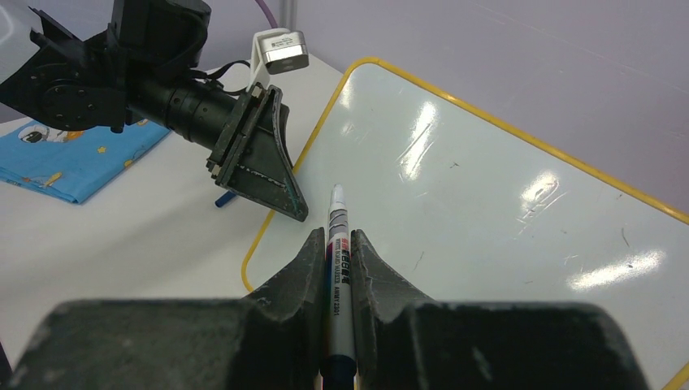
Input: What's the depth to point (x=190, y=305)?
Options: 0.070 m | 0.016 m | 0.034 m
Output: 0.034 m
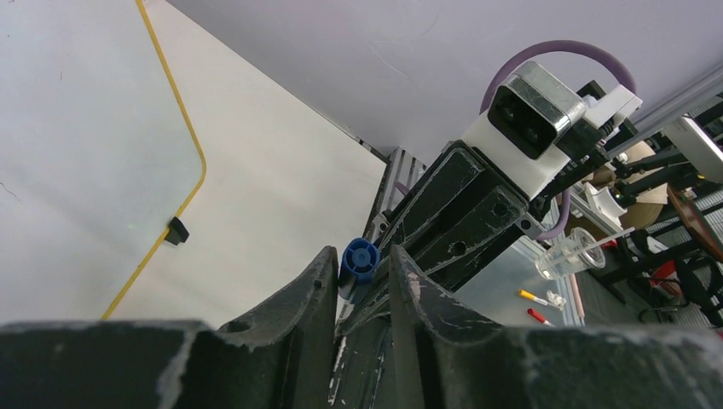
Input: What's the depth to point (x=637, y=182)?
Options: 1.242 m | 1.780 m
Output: 1.242 m
